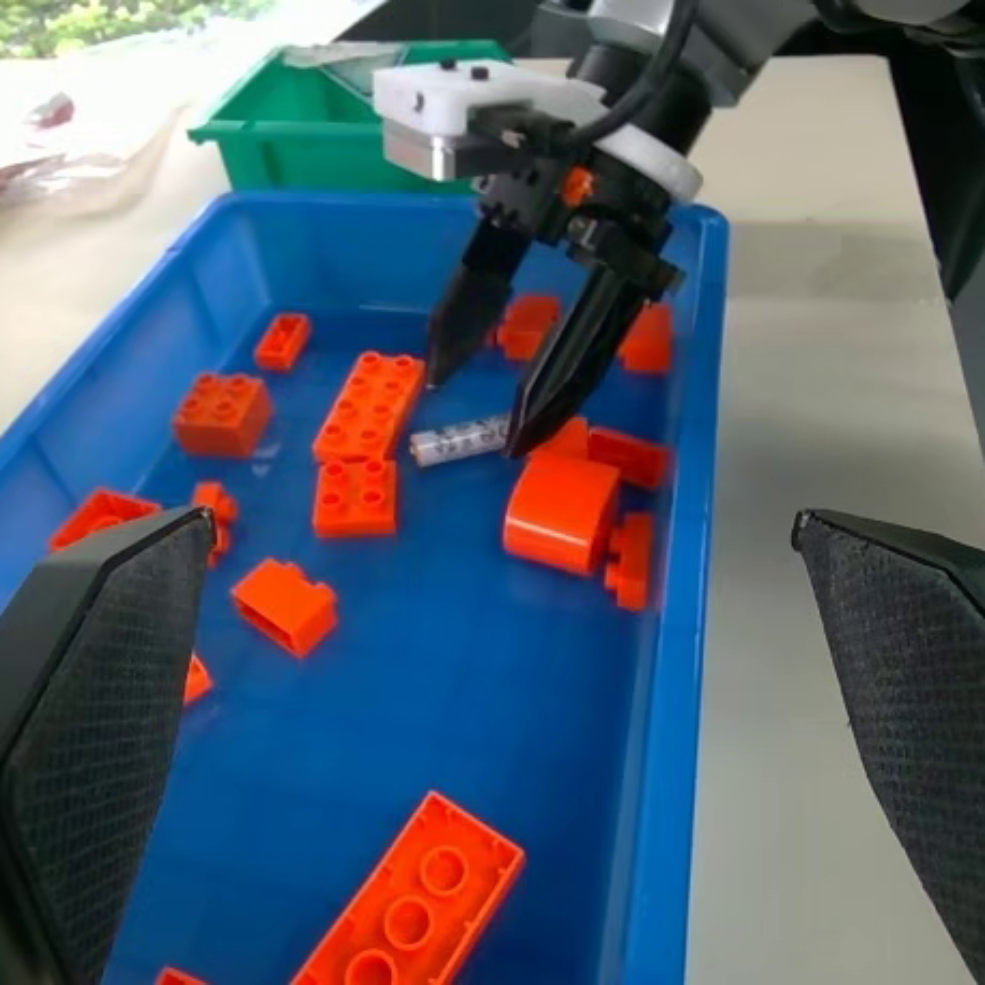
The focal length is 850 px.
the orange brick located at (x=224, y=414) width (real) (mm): 37
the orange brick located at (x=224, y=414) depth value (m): 0.325
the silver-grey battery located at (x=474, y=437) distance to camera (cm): 31.8
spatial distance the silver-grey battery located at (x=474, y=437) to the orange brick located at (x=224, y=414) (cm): 9.6
